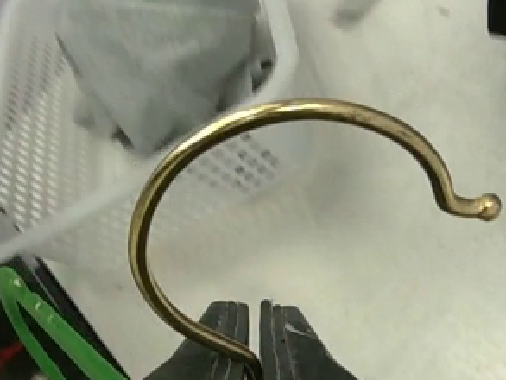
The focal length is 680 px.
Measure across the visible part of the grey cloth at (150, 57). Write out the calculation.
True size ≈ 15.8 cm
Edge pixels: (64, 50), (255, 66)
Apparent size = √((255 - 64)² + (66 - 50)²) = 192 px
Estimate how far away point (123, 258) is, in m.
0.514
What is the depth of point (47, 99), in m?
0.625
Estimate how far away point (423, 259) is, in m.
0.399
